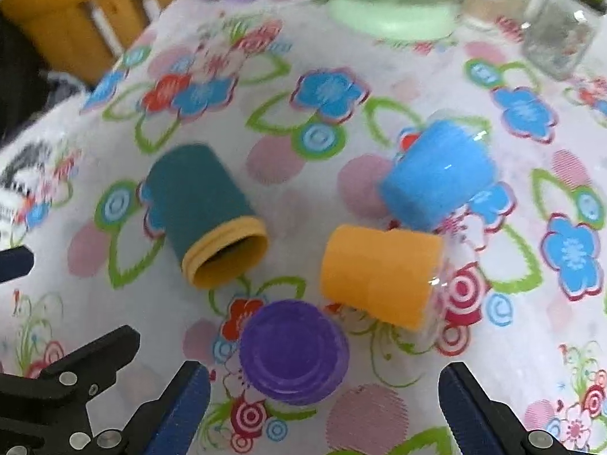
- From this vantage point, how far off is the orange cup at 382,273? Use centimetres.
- about 21.2 cm
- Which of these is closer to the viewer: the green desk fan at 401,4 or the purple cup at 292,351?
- the purple cup
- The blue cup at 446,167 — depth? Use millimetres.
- about 235 mm
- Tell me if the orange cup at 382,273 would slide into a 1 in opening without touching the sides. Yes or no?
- no
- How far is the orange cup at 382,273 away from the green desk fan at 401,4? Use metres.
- about 0.388 m
